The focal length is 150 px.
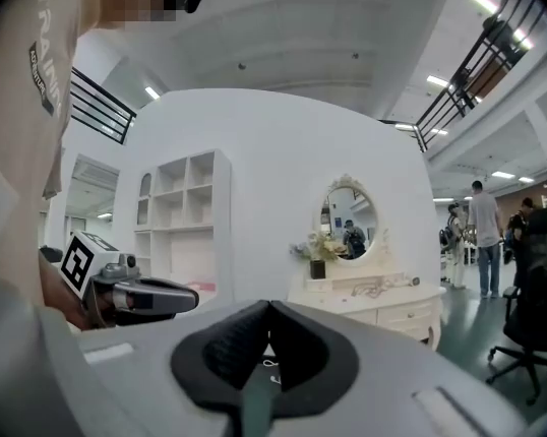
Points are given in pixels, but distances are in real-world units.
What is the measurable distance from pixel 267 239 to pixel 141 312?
3.737 ft

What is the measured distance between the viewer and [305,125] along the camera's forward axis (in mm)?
1383

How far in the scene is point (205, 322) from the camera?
2.64 inches

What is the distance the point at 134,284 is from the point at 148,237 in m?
1.61

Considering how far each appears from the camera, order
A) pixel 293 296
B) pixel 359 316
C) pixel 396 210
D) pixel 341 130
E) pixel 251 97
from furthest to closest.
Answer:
pixel 251 97 → pixel 341 130 → pixel 396 210 → pixel 293 296 → pixel 359 316

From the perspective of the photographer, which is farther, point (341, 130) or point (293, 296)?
point (341, 130)

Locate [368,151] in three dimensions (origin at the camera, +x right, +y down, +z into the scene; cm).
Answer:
(87.0, -61.6, 123.3)

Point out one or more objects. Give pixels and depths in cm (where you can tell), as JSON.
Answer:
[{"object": "black office chair", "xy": [538, 281]}, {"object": "dressing table", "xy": [371, 297], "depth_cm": 77.5}]

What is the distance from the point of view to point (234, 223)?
4.411 feet

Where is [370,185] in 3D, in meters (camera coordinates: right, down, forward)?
(0.820, -0.284, 1.173)

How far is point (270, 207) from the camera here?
1.30 m

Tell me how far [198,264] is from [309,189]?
1.21 m

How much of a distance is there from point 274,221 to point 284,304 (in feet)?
3.85

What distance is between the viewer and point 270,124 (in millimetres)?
1449

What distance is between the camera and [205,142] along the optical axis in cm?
155.5

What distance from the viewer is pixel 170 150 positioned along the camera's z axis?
1643 millimetres

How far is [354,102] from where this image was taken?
3.90m

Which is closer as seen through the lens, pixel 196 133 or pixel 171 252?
pixel 171 252
